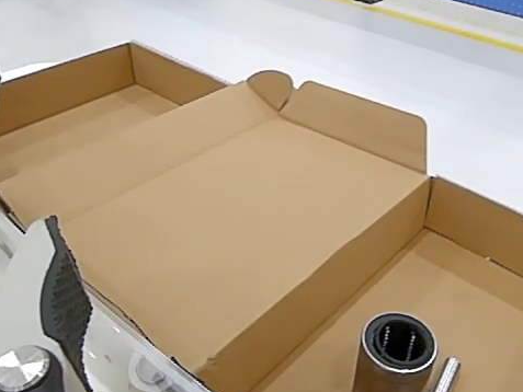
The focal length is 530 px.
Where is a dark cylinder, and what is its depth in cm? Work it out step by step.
Location: (391, 367)
Edges: (357, 364), (428, 377)
Size in the image = sqrt((428 - 357)^2 + (377 - 364)^2) = 72 px
Real size: about 4.7 cm
Depth = focal length * real size / size in the image = 530 * 4.7 / 72 = 34.6 cm
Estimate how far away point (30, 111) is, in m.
0.678
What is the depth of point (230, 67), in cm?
242.4
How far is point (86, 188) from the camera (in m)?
0.489
